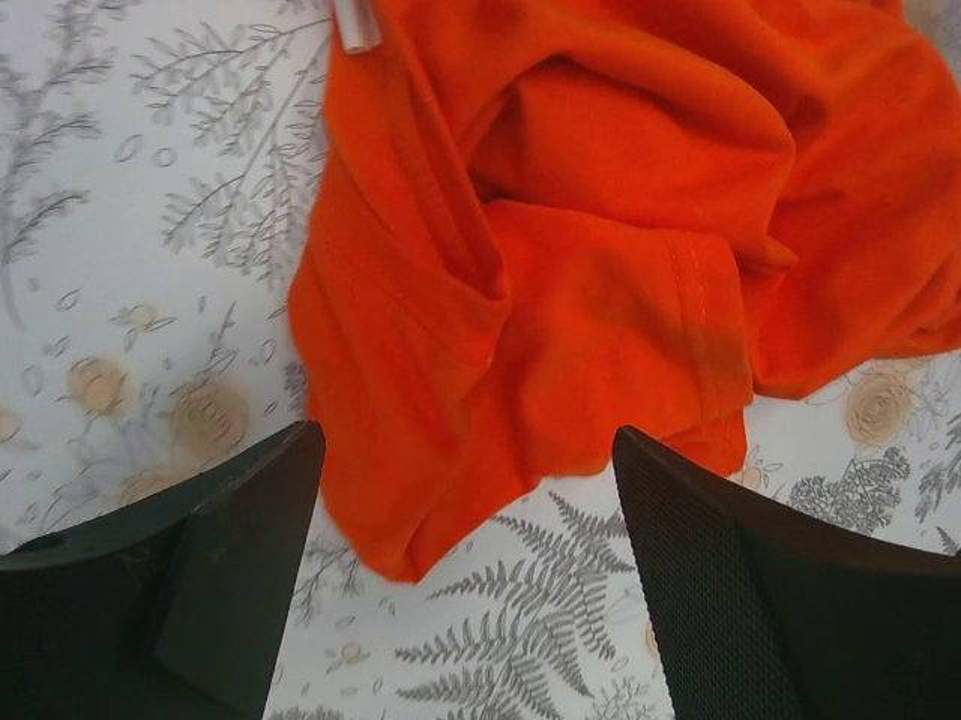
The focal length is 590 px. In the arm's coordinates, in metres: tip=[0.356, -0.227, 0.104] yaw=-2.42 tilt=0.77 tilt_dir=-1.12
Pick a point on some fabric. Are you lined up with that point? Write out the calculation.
Fabric: pixel (602, 216)
Going straight down, the gripper lands at: (427, 398)
Offset right in the image ≈ 0.052 m
Offset up in the image ≈ 0.059 m
Image right, in the arm's axes = (cos(yaw), sin(yaw)) = (cos(-2.42), sin(-2.42)) = (-0.751, -0.661)
Image up, in the arm's axes = (-sin(yaw), cos(yaw)) = (0.661, -0.751)
Move = offset right × image right + offset up × image up = 0.052 × (-0.751, -0.661) + 0.059 × (0.661, -0.751) = (0.000, -0.079) m
Goal = tip + move = (0.356, -0.227) + (0.000, -0.079) = (0.356, -0.306) m
Length of the move = √(0.000² + (-0.079)²) = 0.079 m
Lined up (within 0.02 m)? 0.079 ≥ 0.02, so no
